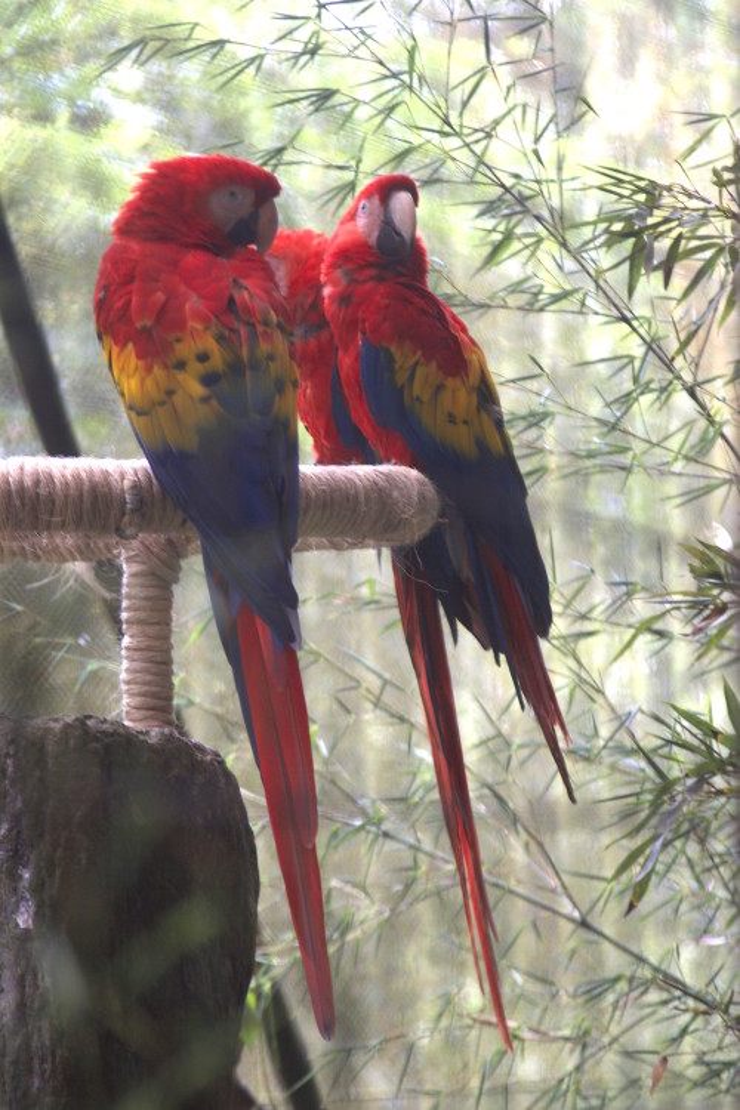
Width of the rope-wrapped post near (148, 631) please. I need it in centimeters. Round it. Approx. 4 centimeters.
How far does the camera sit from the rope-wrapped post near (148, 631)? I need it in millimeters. Approx. 1544 millimeters.
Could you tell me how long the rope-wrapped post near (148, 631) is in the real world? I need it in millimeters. Approx. 165 millimeters.
